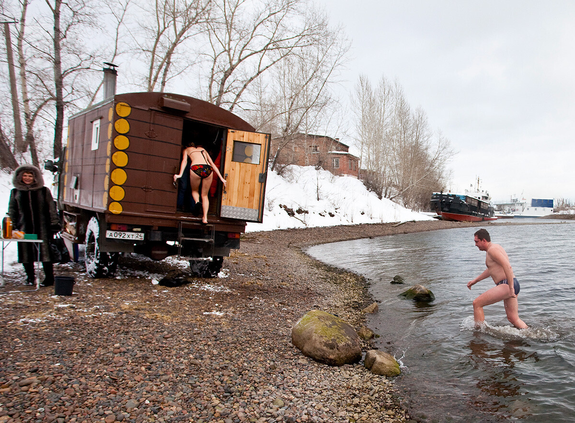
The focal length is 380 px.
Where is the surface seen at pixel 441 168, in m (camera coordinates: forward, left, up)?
(62.03, -25.31, 7.07)

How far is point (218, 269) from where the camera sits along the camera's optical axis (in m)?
8.72

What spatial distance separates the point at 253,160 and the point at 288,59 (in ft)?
64.9

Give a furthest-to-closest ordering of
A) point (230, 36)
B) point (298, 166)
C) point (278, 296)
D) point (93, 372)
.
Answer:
point (298, 166), point (230, 36), point (278, 296), point (93, 372)

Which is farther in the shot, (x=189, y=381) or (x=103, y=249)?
(x=103, y=249)

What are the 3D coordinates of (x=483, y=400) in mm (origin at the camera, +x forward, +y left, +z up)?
(4301, -2242, -2160)

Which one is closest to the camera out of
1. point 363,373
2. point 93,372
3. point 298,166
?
point 93,372

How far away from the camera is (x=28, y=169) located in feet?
20.7

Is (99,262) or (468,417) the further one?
(99,262)

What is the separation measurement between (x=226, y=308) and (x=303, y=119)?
28.0 meters

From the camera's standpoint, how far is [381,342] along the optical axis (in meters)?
6.06

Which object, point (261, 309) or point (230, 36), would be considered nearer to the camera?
point (261, 309)

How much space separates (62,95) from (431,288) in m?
19.6

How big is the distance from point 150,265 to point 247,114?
22488 millimetres

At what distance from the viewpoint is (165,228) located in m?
7.51

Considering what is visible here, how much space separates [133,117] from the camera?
22.6 feet

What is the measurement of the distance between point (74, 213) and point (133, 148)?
337 cm

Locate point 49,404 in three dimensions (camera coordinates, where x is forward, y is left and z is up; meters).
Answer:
(3.13, 1.99, -1.61)

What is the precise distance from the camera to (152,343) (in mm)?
4609

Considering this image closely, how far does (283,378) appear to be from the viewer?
429 cm

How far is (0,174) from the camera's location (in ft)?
55.5

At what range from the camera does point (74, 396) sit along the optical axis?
10.8 ft

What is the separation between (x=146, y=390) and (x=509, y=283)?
574 centimetres
